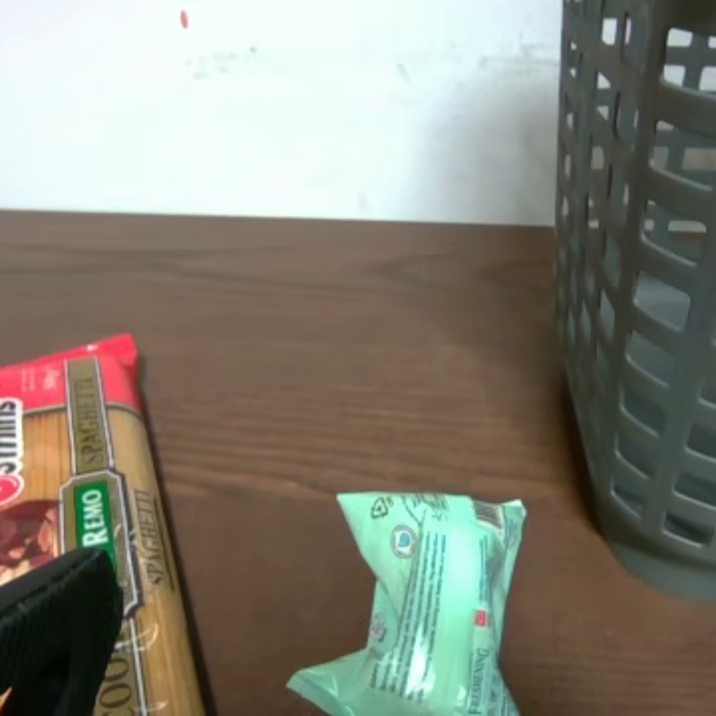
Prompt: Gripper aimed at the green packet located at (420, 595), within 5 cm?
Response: no

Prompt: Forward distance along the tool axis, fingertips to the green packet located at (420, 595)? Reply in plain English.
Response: Along where the gripper points, the separation between its tips and the green packet located at (420, 595) is 9.3 cm.

